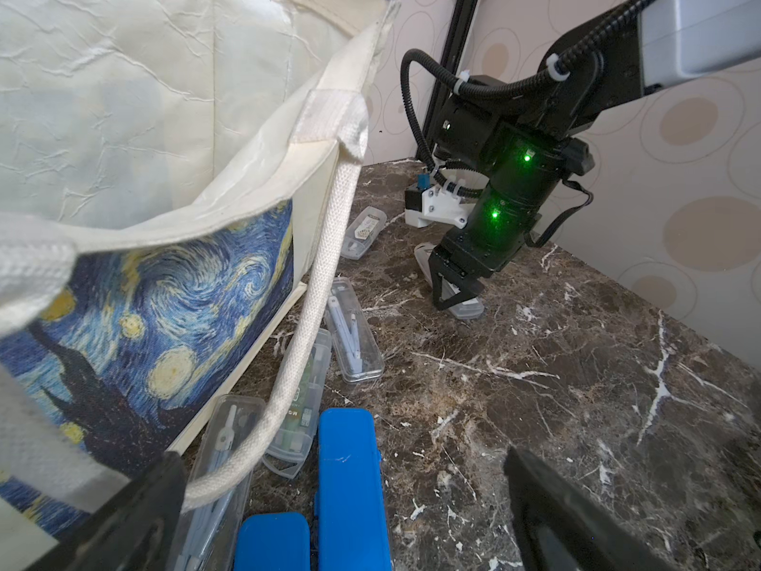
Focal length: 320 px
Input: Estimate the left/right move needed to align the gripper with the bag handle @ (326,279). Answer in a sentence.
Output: The left/right gap between the gripper fingers and the bag handle @ (326,279) measures 0.4 inches left.
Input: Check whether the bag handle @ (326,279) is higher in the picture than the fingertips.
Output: Yes.
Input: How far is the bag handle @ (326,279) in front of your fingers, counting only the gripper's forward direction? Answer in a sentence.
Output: The bag handle @ (326,279) lies ahead of the gripper tips, along the gripper axis, by 4.9 inches.
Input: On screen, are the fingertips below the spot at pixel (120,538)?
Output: No.
